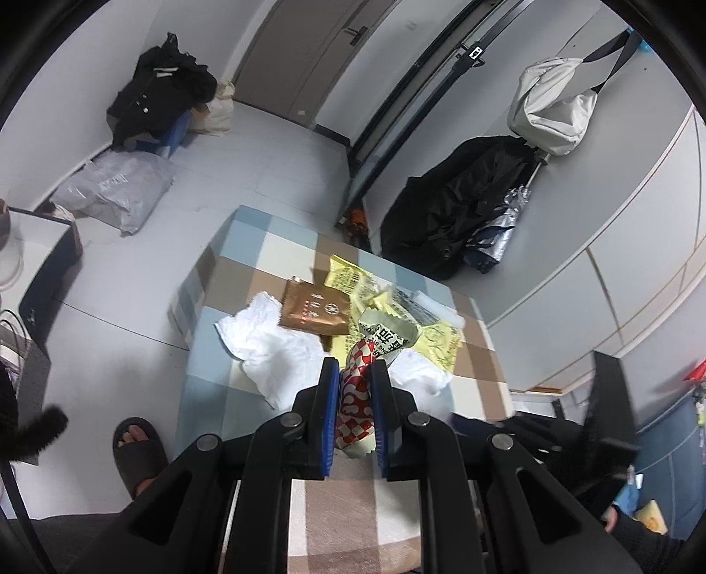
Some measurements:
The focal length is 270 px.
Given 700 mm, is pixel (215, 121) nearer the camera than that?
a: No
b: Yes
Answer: a: No
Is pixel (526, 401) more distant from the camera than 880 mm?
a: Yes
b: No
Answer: a: Yes
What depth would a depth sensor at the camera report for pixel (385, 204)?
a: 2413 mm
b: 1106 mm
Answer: b: 1106 mm
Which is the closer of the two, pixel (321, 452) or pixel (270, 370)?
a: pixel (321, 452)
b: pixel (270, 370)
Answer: a: pixel (321, 452)
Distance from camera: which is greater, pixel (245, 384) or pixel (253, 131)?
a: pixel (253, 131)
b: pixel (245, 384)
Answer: a: pixel (253, 131)
